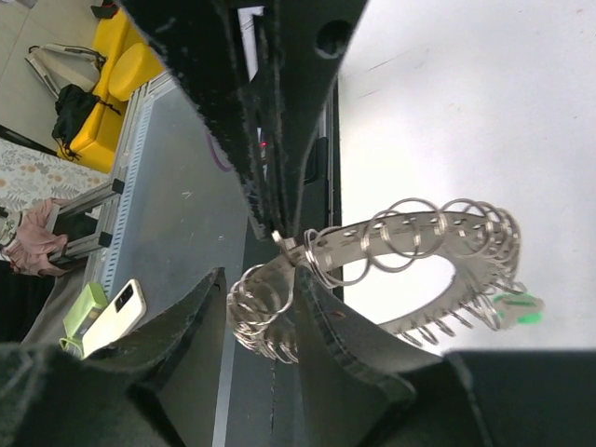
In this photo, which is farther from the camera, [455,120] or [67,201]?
[67,201]

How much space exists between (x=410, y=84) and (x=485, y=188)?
176 millimetres

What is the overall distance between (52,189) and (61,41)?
1.087 metres

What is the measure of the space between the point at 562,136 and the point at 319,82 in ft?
1.228

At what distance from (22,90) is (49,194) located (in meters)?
0.688

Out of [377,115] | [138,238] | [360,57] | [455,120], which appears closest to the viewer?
[455,120]

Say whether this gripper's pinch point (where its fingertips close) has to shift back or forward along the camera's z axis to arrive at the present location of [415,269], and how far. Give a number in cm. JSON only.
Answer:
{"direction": "forward", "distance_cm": 26.6}

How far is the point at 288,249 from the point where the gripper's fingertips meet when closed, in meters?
0.015

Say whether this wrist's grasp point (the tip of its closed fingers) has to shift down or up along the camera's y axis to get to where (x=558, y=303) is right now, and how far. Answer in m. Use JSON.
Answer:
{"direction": "down", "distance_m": 0.045}

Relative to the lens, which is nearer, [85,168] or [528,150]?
[528,150]

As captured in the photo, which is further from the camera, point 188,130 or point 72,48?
point 72,48

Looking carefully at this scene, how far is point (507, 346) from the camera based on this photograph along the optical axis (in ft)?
1.131

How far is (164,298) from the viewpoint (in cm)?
62.7

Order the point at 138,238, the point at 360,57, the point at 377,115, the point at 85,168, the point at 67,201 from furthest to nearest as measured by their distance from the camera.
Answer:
the point at 85,168, the point at 67,201, the point at 138,238, the point at 360,57, the point at 377,115

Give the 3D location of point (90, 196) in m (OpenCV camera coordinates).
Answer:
(-0.475, -0.063, 0.881)

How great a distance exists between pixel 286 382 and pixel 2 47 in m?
2.812

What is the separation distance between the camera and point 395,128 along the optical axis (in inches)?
19.47

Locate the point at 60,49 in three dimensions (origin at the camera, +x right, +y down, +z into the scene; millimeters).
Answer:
(-1505, -1104, 2418)

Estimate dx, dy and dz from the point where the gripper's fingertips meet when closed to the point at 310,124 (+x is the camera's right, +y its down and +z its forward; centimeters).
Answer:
(1.8, -4.5, -4.2)

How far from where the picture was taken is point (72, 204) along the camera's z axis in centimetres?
92.4

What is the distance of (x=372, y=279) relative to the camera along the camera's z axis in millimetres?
436

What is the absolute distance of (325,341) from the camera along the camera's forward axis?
83 millimetres

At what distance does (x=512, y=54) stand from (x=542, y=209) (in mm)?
181

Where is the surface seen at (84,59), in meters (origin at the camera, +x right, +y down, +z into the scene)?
(-1.365, -1.051, 2.447)

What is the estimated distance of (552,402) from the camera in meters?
0.032

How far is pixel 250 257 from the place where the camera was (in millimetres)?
551

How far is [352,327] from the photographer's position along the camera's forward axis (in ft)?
0.295
